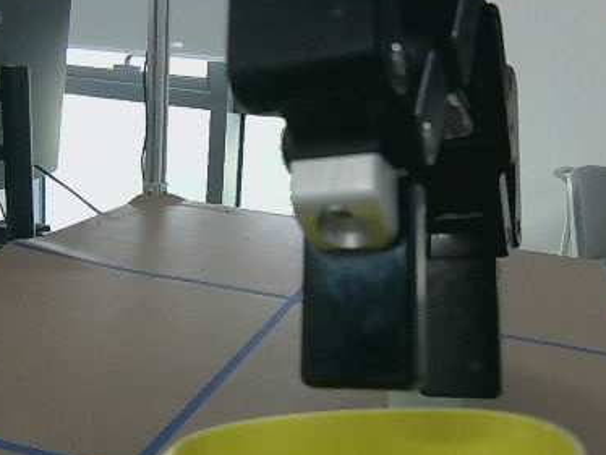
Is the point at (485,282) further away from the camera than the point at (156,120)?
nope

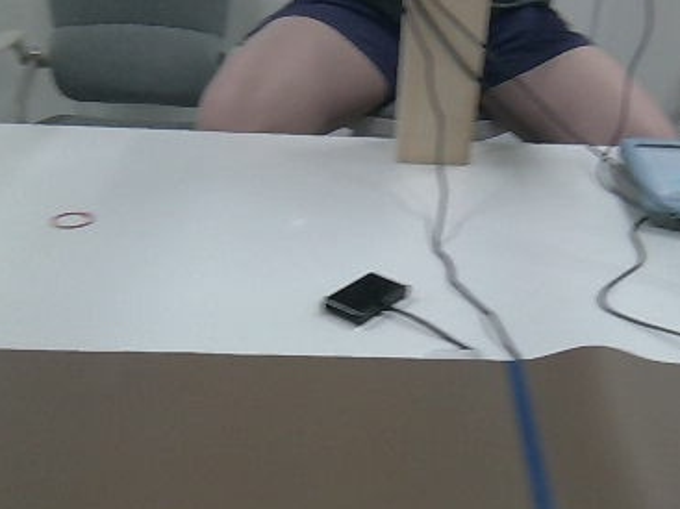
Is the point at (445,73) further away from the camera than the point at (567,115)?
nope

